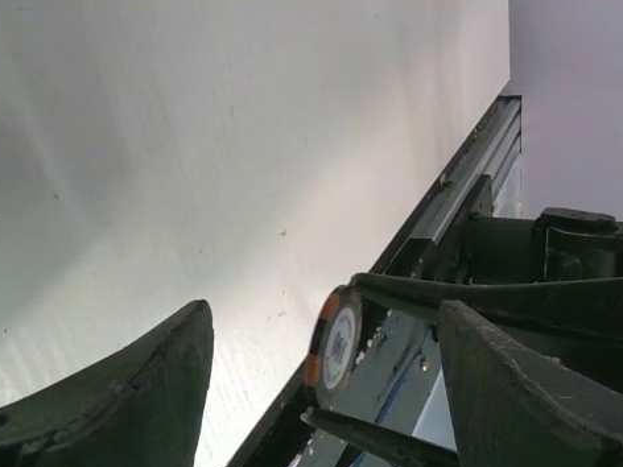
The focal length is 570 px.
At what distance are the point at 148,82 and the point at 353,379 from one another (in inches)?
8.49

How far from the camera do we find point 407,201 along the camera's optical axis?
15.97 inches

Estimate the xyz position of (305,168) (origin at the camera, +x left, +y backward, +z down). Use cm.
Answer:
(0.3, -27.7, -3.2)

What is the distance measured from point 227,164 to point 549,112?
0.626 meters

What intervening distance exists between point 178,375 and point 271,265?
5.70 inches

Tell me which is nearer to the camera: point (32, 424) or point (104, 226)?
point (32, 424)

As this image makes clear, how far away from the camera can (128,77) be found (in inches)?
7.03

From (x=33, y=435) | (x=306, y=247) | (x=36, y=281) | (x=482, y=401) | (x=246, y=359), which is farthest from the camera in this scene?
(x=306, y=247)

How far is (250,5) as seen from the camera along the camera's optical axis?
0.750 ft

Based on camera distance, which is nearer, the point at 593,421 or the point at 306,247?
the point at 593,421

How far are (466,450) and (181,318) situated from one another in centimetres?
6.8

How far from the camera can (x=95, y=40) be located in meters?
0.167

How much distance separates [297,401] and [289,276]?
68 millimetres

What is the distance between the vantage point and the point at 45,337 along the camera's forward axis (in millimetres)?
160

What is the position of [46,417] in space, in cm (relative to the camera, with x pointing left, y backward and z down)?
(3.5, -7.5, 2.4)

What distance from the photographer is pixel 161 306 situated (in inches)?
7.82

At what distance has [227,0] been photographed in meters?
0.217

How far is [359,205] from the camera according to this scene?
0.336 meters

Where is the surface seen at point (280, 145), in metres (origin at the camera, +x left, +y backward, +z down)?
(0.014, -0.256, -0.039)

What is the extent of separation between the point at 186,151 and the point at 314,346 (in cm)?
8.6

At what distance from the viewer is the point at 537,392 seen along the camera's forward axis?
83 mm

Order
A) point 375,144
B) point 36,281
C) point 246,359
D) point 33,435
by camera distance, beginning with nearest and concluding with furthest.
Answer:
point 33,435, point 36,281, point 246,359, point 375,144

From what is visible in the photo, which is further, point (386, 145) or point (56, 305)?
point (386, 145)
